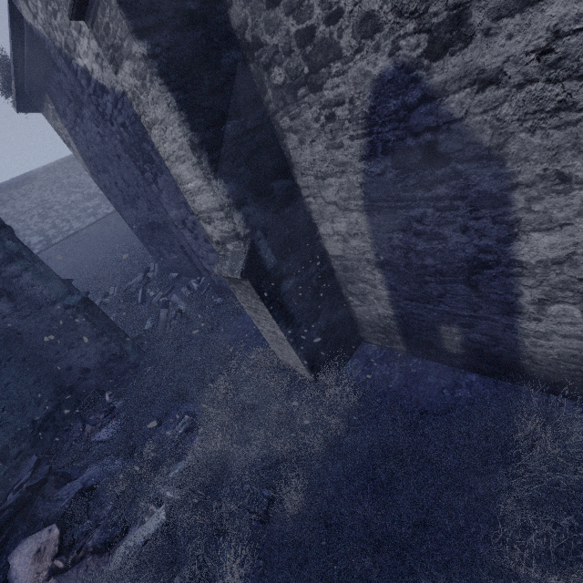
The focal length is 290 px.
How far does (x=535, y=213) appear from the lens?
2.11 metres

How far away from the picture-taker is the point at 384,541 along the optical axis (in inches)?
96.3

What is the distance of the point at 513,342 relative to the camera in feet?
9.63

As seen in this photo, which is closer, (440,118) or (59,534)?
(440,118)

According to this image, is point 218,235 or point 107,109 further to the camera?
point 107,109

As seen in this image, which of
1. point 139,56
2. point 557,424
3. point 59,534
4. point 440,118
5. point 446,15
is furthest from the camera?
point 59,534

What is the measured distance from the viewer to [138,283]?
38.2 ft

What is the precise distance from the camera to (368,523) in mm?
2654

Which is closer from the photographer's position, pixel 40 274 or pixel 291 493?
pixel 291 493

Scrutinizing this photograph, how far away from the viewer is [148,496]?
3812mm

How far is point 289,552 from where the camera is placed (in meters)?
2.72

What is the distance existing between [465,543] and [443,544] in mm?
179

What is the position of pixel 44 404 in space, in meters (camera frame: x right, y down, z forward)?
(-4.78, 2.19, 5.63)

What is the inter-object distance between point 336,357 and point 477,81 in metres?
3.32

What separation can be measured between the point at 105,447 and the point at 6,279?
340 cm

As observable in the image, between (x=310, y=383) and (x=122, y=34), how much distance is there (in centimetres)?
412

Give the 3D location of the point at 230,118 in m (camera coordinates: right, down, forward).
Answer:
(-0.58, -1.66, 2.80)

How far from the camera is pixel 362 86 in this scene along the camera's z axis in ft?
7.57

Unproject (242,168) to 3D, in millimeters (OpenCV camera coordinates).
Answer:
(-494, -1250, 2953)

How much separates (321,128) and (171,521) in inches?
178

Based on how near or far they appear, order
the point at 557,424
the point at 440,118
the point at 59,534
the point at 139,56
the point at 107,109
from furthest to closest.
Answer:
1. the point at 107,109
2. the point at 59,534
3. the point at 557,424
4. the point at 139,56
5. the point at 440,118

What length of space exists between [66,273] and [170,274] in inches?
799

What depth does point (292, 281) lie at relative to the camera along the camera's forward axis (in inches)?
142
